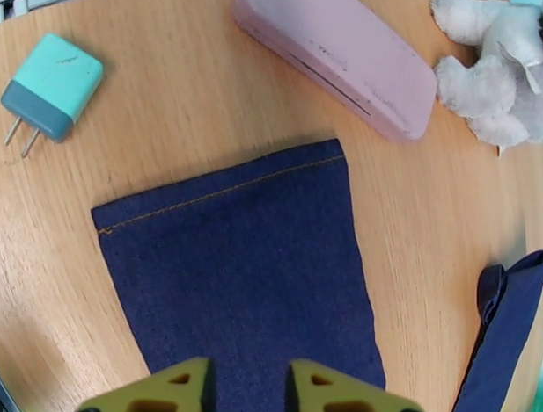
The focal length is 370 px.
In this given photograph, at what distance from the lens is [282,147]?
0.232 m

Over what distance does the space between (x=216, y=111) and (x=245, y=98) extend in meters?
0.021

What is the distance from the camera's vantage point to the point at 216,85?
21.1cm

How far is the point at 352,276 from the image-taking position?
25.9cm

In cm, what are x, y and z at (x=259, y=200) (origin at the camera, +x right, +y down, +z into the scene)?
(-0.7, -0.3, 22.2)

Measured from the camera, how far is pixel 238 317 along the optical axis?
220 millimetres

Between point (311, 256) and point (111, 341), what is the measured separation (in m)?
0.138

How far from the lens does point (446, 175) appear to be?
12.18 inches

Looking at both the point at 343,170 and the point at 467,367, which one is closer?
the point at 343,170

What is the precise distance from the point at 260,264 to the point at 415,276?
0.151 m

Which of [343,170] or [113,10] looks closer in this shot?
[113,10]

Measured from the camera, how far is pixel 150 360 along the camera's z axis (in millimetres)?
198

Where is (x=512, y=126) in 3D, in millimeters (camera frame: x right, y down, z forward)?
(230, -73, 284)

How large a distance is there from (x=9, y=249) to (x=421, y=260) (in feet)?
1.002

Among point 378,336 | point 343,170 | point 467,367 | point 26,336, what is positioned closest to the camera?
point 26,336

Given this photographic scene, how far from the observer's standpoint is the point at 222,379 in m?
0.218

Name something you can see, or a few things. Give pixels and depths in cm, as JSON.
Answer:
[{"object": "plug", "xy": [55, 97], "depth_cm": 14.8}]

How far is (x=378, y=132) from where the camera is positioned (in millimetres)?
268
